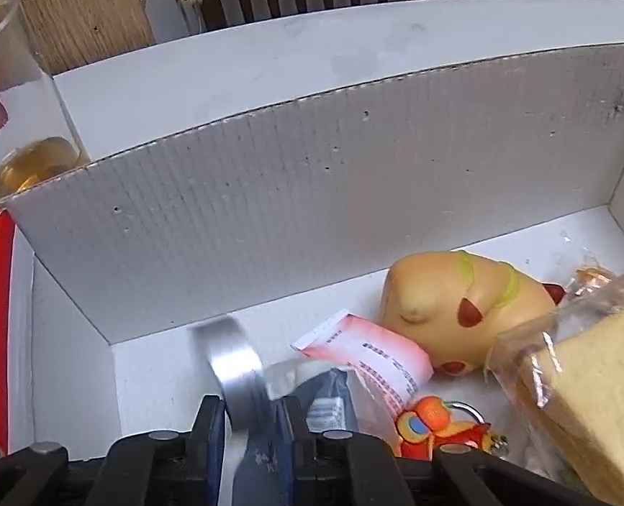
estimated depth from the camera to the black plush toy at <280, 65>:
Not in frame.
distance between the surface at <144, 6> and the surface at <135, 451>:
42.0 cm.
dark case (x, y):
Not found.
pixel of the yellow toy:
<465, 305>
